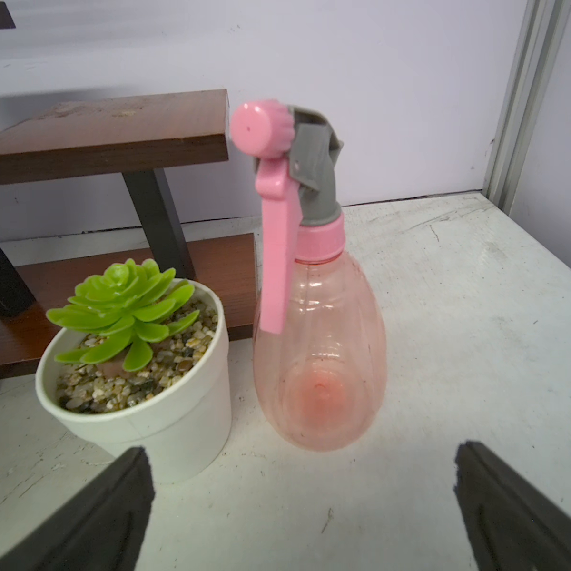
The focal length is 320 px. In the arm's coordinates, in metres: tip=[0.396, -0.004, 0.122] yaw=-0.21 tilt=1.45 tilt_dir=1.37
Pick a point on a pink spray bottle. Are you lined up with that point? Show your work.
Pink spray bottle: pixel (319, 346)
Going straight down, the gripper lands: below the picture
Error right in the picture ~ 0.006 m
Error up in the picture ~ 0.067 m
Picture right, in the arm's axes = (cos(yaw), sin(yaw)) = (cos(-0.21), sin(-0.21)) = (0.978, -0.208)
Picture up, in the arm's axes = (-sin(yaw), cos(yaw)) = (0.208, 0.978)
Move = error right * picture right + error up * picture up = 0.006 * (0.978, -0.208) + 0.067 * (0.208, 0.978) = (0.020, 0.064) m
Goal = tip + move = (0.396, -0.004) + (0.020, 0.064) = (0.416, 0.060) m
Distance to move = sqrt(0.020**2 + 0.064**2) = 0.067 m
Lined up (within 0.02 m)? 0.067 >= 0.02, so no
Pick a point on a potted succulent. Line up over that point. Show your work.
Potted succulent: pixel (141, 365)
Going straight down, the gripper lands: below the picture
Error right in the picture ~ -0.074 m
Error up in the picture ~ 0.048 m
Picture right, in the arm's axes = (cos(yaw), sin(yaw)) = (cos(-0.21), sin(-0.21)) = (0.978, -0.208)
Picture up, in the arm's axes = (-sin(yaw), cos(yaw)) = (0.208, 0.978)
Move = error right * picture right + error up * picture up = -0.074 * (0.978, -0.208) + 0.048 * (0.208, 0.978) = (-0.062, 0.062) m
Goal = tip + move = (0.396, -0.004) + (-0.062, 0.062) = (0.334, 0.058) m
Distance to move = sqrt((-0.062)**2 + 0.062**2) = 0.088 m
Lined up before moving (within 0.02 m)? 0.088 >= 0.02, so no
